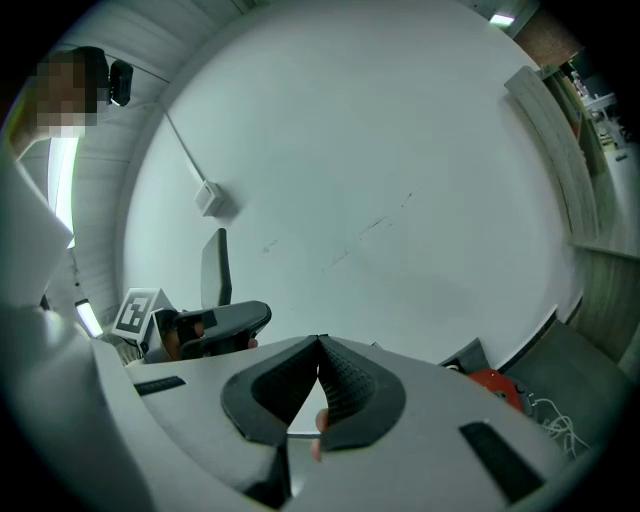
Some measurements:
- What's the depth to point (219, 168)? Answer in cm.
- About 42.1 cm.
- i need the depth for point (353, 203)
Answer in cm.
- Roughly 36.2 cm from the viewpoint.
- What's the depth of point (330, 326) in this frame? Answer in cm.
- 43.7 cm.
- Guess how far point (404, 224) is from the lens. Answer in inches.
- It's roughly 13.5 in from the lens.
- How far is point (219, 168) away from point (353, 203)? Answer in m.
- Around 0.468 m, point to point.
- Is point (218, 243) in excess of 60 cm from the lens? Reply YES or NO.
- NO
